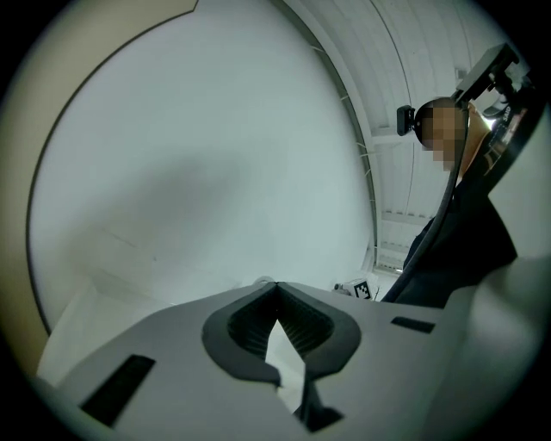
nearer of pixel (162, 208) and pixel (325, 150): pixel (162, 208)
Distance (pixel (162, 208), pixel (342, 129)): 1.50 metres
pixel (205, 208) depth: 0.39 metres
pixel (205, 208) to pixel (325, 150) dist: 0.88 metres
